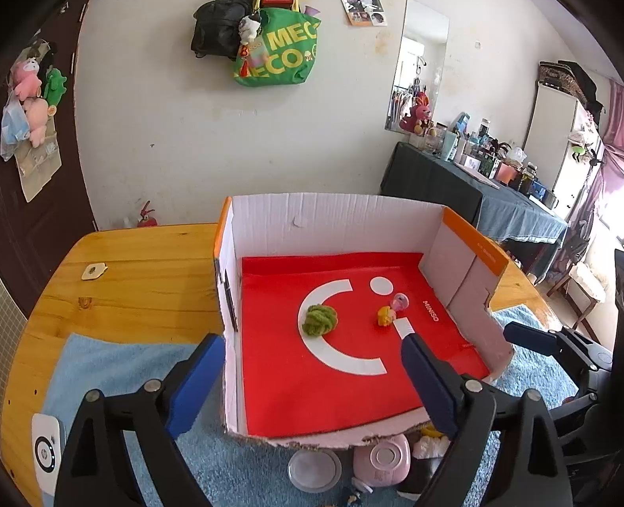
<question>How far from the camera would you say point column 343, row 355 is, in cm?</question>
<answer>I'd estimate 22.1 cm.</answer>
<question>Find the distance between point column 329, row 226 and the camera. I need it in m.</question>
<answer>Roughly 0.288 m from the viewpoint.</answer>
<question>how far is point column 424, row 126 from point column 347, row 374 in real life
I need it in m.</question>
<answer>They're about 1.313 m apart.</answer>
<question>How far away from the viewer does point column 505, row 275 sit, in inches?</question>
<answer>Maybe 15.1 in.</answer>
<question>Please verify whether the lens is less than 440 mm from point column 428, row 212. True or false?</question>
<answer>True</answer>
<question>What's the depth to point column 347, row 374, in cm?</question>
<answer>20.4 cm.</answer>
